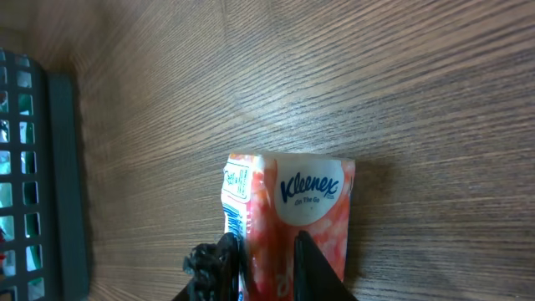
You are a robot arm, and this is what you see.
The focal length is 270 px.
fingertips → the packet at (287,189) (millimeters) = 25
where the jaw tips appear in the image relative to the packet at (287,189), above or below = below
